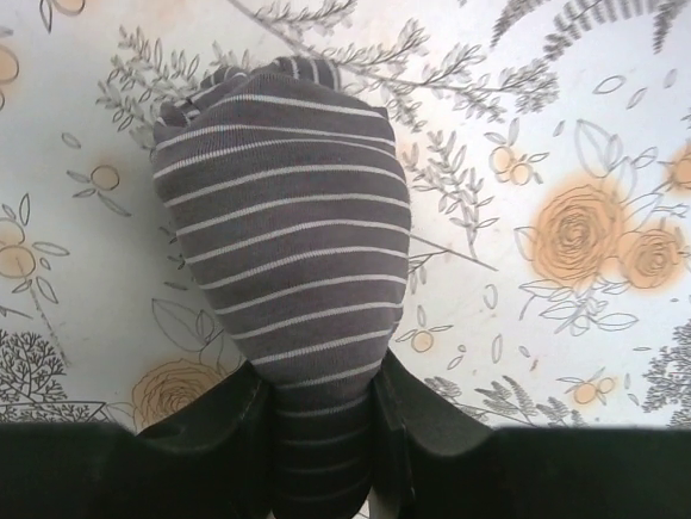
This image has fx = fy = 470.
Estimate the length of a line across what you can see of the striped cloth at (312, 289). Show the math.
True size ≈ 4.6 cm
Edge pixels: (221, 323), (406, 256)
Apparent size = √((406 - 221)² + (323 - 256)²) = 197 px
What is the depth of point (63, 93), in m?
0.143
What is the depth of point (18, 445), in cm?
3.3
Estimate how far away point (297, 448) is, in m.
0.102
